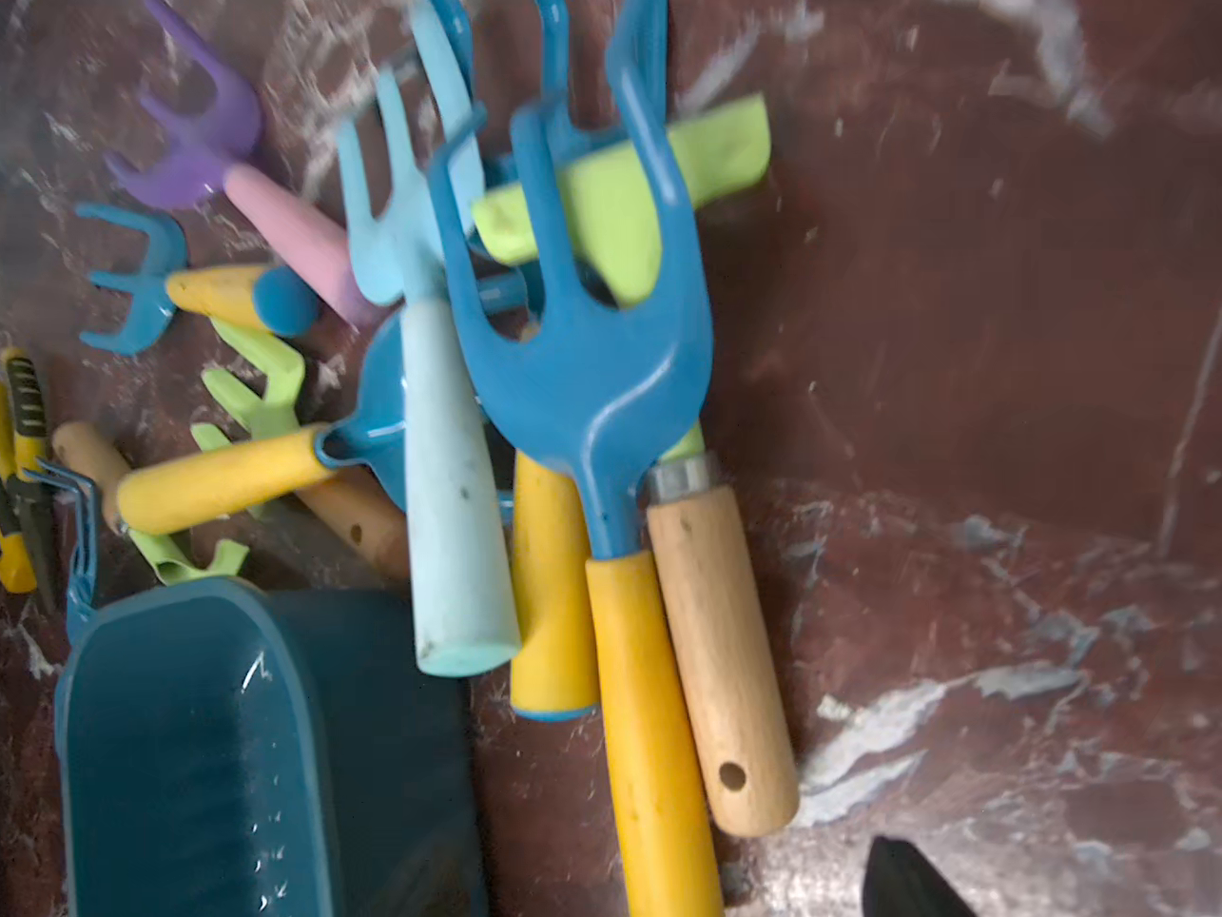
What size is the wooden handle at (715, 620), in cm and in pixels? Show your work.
Physical span ≈ 7.8 cm
Endpoints: (689, 497), (762, 834)
Apparent span = √((762 - 689)² + (834 - 497)²) = 345 px
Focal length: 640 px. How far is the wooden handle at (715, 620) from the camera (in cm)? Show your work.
Distance = focal length · physical span / apparent span = 640 · 7.8 / 345 = 14.5 cm
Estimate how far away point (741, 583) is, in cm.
15.6
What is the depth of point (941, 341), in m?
0.15
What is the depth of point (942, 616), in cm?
15.4
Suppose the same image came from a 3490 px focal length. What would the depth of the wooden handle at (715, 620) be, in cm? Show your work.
Distance = focal length · physical span / apparent span = 3490 · 7.8 / 345 = 78.9 cm
